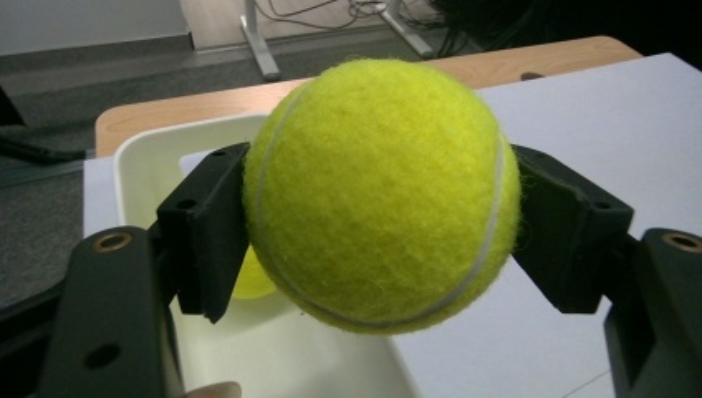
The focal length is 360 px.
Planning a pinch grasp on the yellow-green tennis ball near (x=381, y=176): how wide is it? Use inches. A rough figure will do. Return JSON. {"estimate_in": 3}
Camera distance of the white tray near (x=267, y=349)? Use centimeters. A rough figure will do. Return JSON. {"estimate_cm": 23}
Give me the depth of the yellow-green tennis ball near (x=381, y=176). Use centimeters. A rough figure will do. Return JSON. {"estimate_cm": 8}
